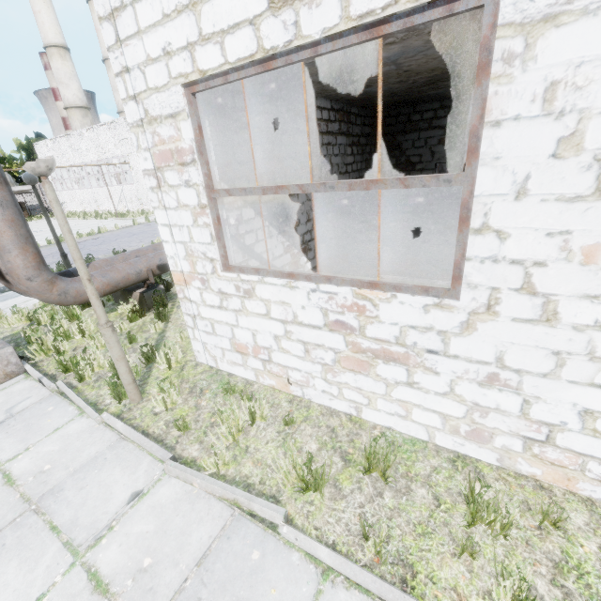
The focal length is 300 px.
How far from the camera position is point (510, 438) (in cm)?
292

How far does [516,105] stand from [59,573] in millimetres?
5100

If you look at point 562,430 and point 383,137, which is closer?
point 562,430

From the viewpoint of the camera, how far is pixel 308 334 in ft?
12.2

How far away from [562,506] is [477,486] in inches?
26.7

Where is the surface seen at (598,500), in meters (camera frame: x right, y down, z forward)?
(2.71, 1.82, 2.73)

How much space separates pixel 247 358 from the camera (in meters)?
4.57

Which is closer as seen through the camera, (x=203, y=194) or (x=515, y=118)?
(x=515, y=118)

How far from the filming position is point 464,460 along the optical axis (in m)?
3.20

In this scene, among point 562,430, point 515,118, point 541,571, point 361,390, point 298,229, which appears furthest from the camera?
point 298,229

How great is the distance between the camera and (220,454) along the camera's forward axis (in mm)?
3551

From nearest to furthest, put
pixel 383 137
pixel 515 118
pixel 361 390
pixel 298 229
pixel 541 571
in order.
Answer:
pixel 515 118 < pixel 541 571 < pixel 361 390 < pixel 298 229 < pixel 383 137

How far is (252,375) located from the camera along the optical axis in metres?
4.69

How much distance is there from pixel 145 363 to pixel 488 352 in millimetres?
5219

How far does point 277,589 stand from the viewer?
7.79ft

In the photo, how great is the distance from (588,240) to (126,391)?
17.7 feet

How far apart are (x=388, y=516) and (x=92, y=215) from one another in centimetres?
3687

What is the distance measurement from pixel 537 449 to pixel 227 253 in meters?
3.98

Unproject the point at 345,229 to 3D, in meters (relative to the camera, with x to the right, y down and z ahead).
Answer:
(1.40, -2.23, 9.46)

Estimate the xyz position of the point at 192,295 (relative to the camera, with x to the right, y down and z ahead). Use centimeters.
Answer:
(-166, -8, 463)

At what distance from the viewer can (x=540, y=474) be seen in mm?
2914

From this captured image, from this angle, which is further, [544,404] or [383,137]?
[383,137]

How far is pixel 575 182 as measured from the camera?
1971 millimetres
